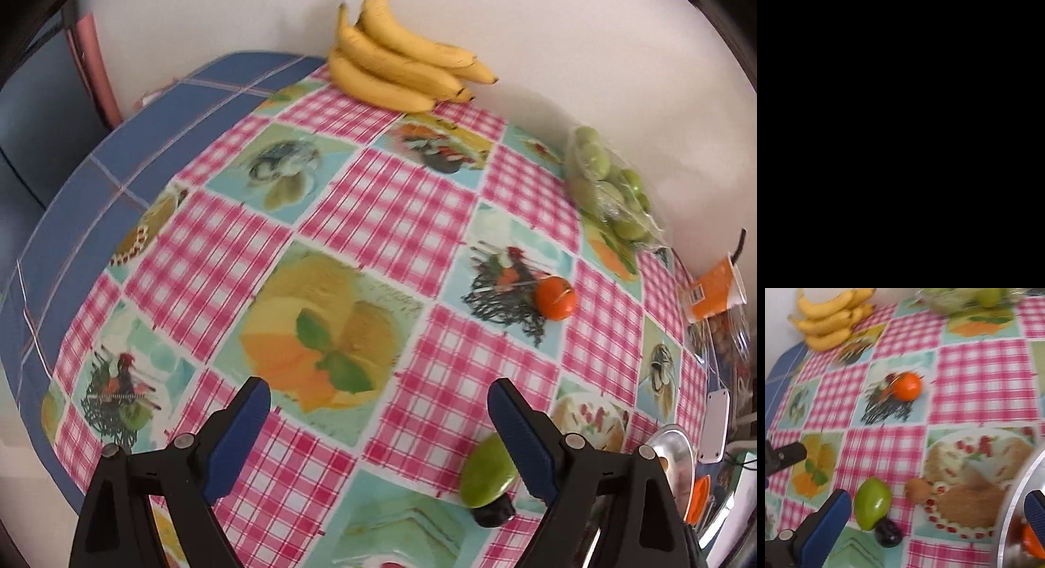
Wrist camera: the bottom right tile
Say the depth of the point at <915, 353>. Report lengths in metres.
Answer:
0.299 metres
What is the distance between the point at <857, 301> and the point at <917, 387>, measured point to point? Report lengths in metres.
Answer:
0.315 metres
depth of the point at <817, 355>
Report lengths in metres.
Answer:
0.482 metres
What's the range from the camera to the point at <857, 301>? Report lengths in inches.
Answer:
15.9 inches
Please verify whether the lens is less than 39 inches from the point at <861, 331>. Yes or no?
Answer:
yes
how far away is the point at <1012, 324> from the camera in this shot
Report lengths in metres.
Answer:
0.241 metres
